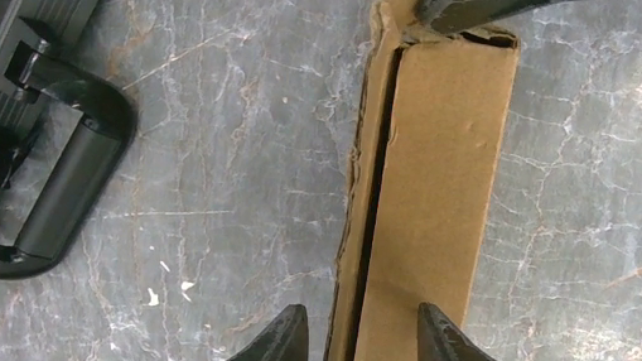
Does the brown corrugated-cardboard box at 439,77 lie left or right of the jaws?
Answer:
right
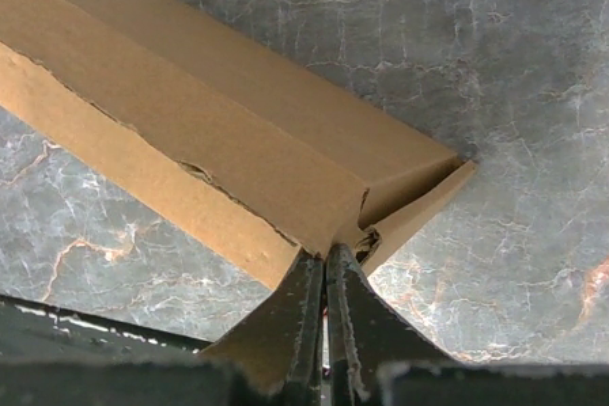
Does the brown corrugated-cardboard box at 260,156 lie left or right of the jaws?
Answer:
left
